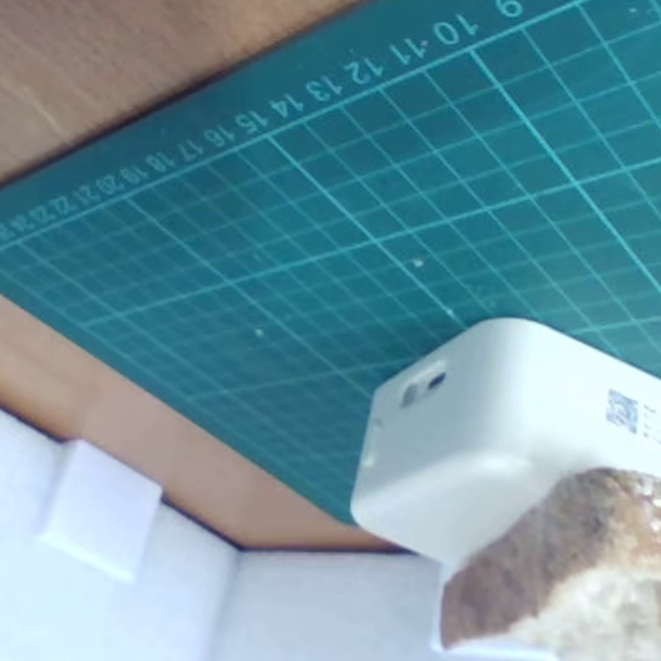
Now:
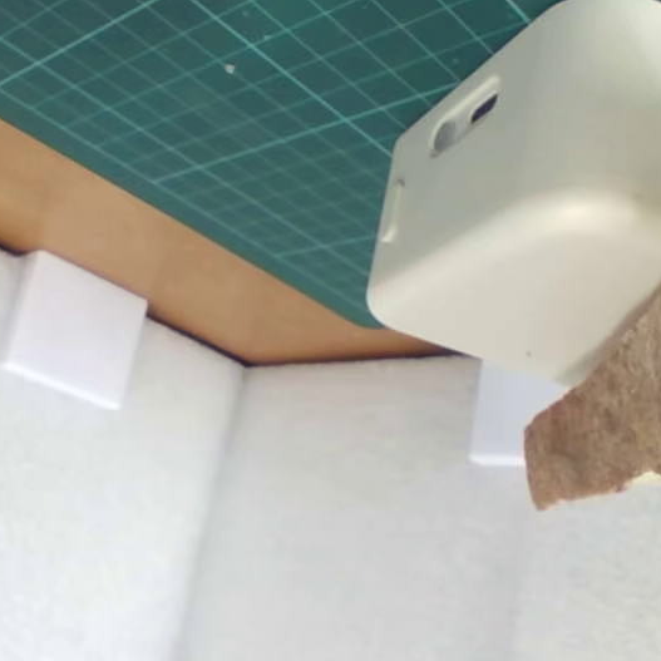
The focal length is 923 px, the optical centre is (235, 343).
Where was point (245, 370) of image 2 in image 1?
[239, 553]
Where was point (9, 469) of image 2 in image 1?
[36, 628]
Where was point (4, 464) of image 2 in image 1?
[32, 624]
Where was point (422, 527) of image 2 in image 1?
out of view
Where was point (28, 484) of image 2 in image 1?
[50, 643]
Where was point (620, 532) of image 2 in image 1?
out of view
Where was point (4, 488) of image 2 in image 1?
[30, 645]
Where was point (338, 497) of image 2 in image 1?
out of view
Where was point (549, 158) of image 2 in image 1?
[476, 424]
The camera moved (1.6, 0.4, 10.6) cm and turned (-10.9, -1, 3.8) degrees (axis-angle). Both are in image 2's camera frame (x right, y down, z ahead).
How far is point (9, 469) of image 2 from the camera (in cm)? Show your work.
Same point in image 1: (36, 628)
Lens distortion: small
With the camera's turn undone = (36, 628) rotated by (10.9, 1, -3.8) degrees = (73, 455)
Disparity in x = 73 - 9 = 64 px
Pixels from centre = 73 - 235 = -162 px
Depth = (focal length * move right - pixels from centre * move ahead) / disparity = (923 * 1.6 - (-162) * 10.6) / 64 = (1476.8 - (-1717.2)) / 64 = 3194 / 64 = 49.9 cm
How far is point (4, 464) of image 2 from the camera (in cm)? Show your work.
Same point in image 1: (32, 624)
Lens distortion: small
With the camera's turn undone = (32, 624) rotated by (10.9, 1, -3.8) degrees = (69, 452)
Disparity in x = 69 - 4 = 65 px
Pixels from centre = 69 - 235 = -166 px
Depth = (focal length * move right - pixels from centre * move ahead) / disparity = (923 * 1.6 - (-166) * 10.6) / 65 = (1476.8 - (-1759.6)) / 65 = 3236.4 / 65 = 49.8 cm
